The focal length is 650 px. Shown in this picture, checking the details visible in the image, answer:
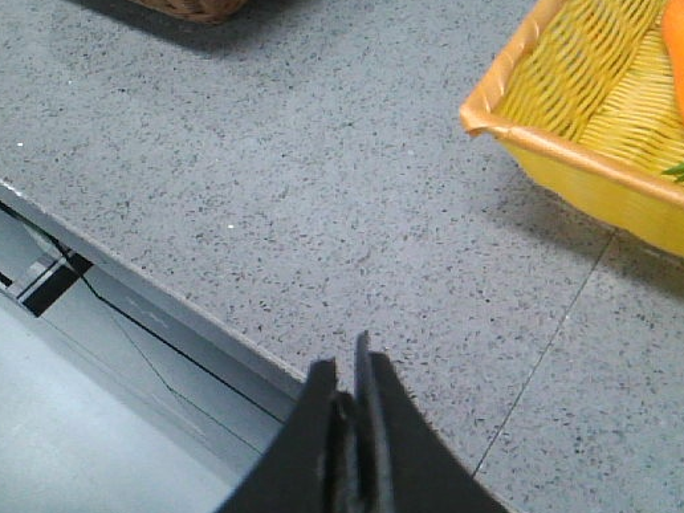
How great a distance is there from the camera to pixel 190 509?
3.581ft

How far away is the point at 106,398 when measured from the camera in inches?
47.75

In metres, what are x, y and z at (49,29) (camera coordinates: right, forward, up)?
(-0.220, 0.487, 0.170)

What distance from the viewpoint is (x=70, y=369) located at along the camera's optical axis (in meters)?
1.254

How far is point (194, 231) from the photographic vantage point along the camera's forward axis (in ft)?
1.209

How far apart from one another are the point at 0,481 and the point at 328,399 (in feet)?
4.135

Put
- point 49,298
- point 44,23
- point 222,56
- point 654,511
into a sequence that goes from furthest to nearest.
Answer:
point 49,298, point 44,23, point 222,56, point 654,511

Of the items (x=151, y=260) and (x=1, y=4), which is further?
(x=1, y=4)

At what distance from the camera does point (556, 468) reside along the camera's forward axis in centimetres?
28.0

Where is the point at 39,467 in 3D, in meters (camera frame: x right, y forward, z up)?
(-0.525, 1.156, -0.365)

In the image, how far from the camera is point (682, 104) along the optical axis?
0.346 meters

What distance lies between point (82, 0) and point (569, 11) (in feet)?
1.202

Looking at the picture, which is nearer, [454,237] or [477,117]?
[477,117]

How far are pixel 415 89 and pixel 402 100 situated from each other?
1.3cm

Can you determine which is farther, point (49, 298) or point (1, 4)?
point (49, 298)

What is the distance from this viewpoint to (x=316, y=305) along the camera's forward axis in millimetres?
334

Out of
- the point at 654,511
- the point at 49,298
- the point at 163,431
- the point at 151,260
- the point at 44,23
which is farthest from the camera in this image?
the point at 163,431

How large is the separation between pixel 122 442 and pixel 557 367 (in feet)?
3.356

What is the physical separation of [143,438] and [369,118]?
934mm

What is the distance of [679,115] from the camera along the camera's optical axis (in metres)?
0.359

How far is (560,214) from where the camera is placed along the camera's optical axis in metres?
0.352

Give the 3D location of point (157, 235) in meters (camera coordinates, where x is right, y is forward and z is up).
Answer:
(-0.105, 0.369, 0.012)
